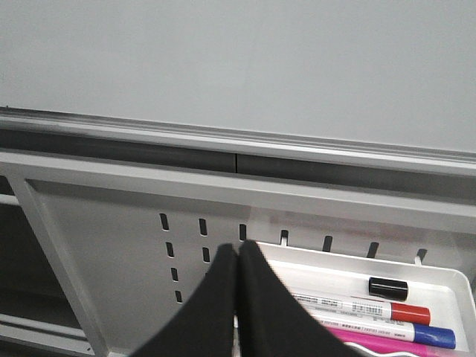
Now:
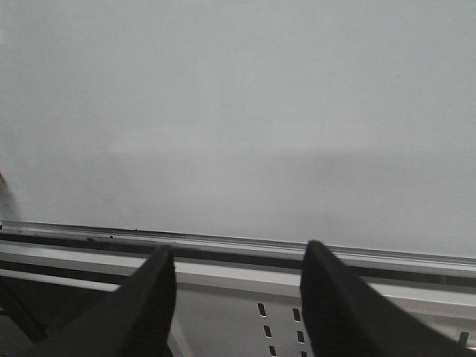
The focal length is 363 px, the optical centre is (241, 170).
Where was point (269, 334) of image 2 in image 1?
[172, 253]
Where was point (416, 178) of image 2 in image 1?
[348, 32]
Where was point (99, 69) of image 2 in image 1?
out of view
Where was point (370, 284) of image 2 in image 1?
[284, 183]
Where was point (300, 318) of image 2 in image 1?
[206, 232]
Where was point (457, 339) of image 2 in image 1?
[366, 250]
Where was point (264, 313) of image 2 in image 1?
[167, 226]
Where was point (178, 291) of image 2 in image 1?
[65, 199]
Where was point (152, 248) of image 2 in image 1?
[28, 135]
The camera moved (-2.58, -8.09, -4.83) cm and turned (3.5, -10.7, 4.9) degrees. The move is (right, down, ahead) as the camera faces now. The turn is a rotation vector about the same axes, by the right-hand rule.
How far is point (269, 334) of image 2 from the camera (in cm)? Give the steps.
Match in image 1: (172, 253)
Lens distortion: small
With the camera's turn undone = (172, 253) rotated by (-3.5, 10.7, -4.9) degrees = (248, 278)
Parallax in y = 278 - 334 = -56 px
Pixels from centre = 278 - 170 = 108 px
Depth = (focal length * move down - pixels from centre * move ahead) / parallax = (363 * (-8.09) - 108 * (-4.83)) / (-56) = (-2936.67 - (-521.64)) / (-56) = -2415.03 / (-56) = 43.1 cm
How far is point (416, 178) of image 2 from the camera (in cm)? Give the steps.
Match in image 1: (348, 32)
Lens distortion: small
With the camera's turn undone = (348, 32) rotated by (-3.5, 10.7, -4.9) degrees = (411, 36)
Parallax in y = 36 - 178 = -142 px
Pixels from centre = 36 - 170 = -134 px
Depth = (focal length * move down - pixels from centre * move ahead) / parallax = (363 * (-8.09) - (-134) * (-4.83)) / (-142) = (-2936.67 - 647.22) / (-142) = -3583.89 / (-142) = 25.2 cm
